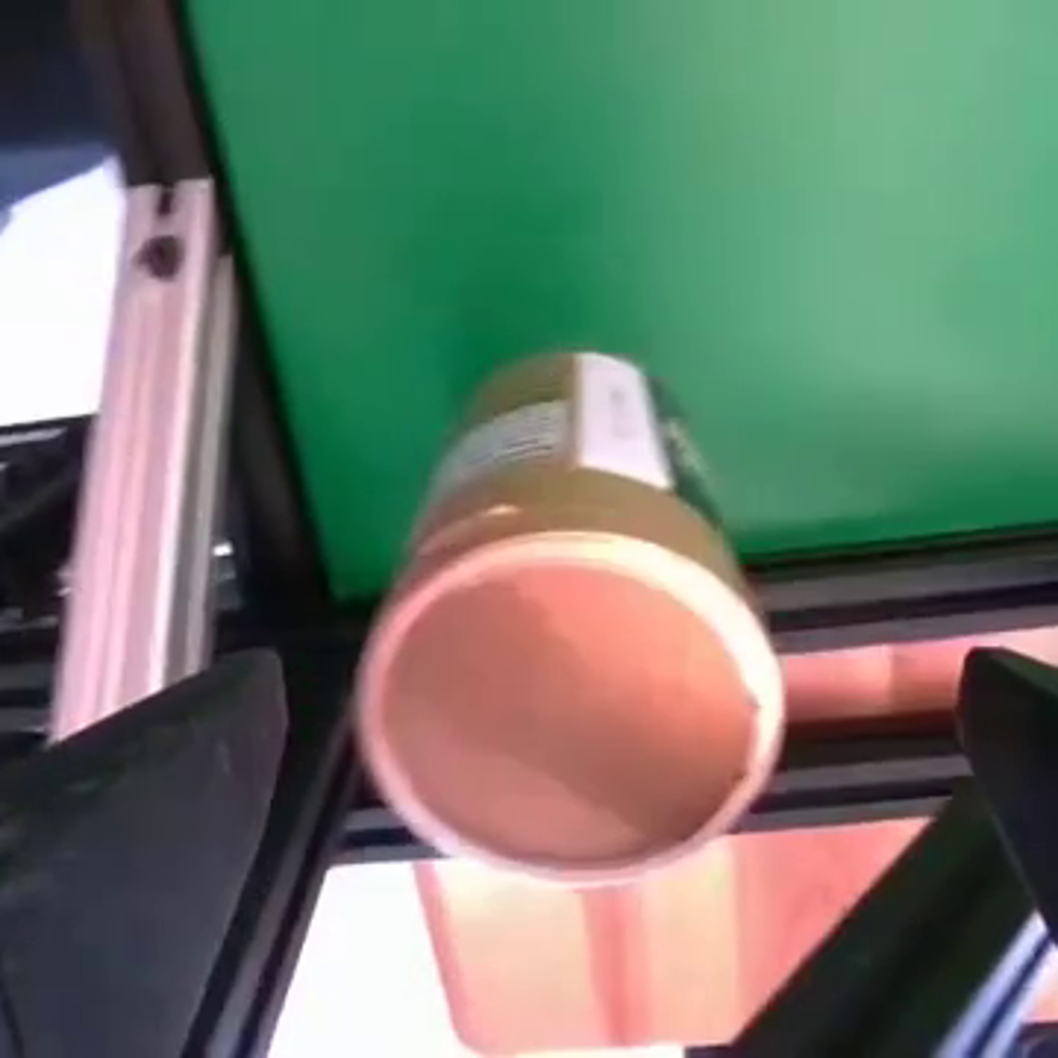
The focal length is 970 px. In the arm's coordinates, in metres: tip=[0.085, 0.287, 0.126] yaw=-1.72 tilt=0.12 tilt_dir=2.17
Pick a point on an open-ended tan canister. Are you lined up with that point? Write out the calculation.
Open-ended tan canister: at (559, 630)
Going straight down, the gripper lands at: (641, 623)
Gap right in the image ≈ -0.010 m
Gap up in the image ≈ -0.001 m
Image right, in the arm's axes = (cos(yaw), sin(yaw)) = (cos(-1.72), sin(-1.72)) = (-0.149, -0.989)
Image up, in the arm's axes = (-sin(yaw), cos(yaw)) = (0.989, -0.149)
Move = gap right × image right + gap up × image up = -0.010 × (-0.149, -0.989) + (-0.001) × (0.989, -0.149) = (0.001, 0.010) m
Target = tip + move = (0.085, 0.287) + (0.001, 0.010) = (0.086, 0.297) m
Length of the move = √(0.001² + 0.010²) = 0.010 m
Lined up (within 0.02 m)? 0.010 < 0.02, so yes
